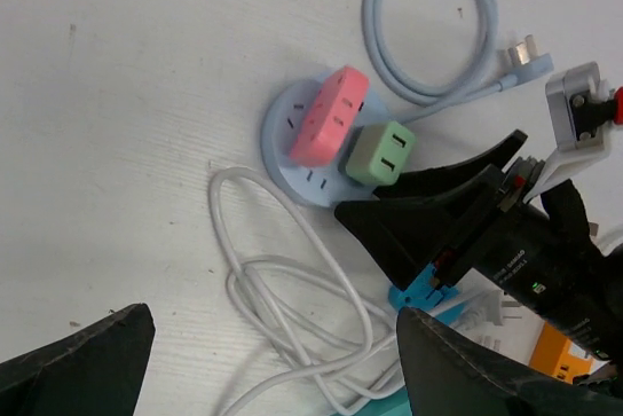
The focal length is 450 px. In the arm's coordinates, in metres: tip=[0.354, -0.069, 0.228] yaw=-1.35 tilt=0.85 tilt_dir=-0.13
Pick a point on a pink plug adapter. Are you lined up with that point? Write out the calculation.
Pink plug adapter: pixel (326, 124)
Spot straight below the gripper: (184, 261)
Error right in the image ≈ 0.080 m
Error up in the image ≈ 0.094 m
Image right, in the arm's axes = (cos(yaw), sin(yaw)) = (cos(-1.35), sin(-1.35)) = (0.219, -0.976)
Image up, in the arm's axes = (-sin(yaw), cos(yaw)) = (0.976, 0.219)
Move = error right × image right + error up × image up = 0.080 × (0.219, -0.976) + 0.094 × (0.976, 0.219) = (0.109, -0.057) m
Goal = tip + move = (0.354, -0.069) + (0.109, -0.057) = (0.463, -0.126) m
Length of the move = √(0.109² + (-0.057)²) = 0.123 m
Lined up (within 0.02 m)? 0.123 ≥ 0.02, so no
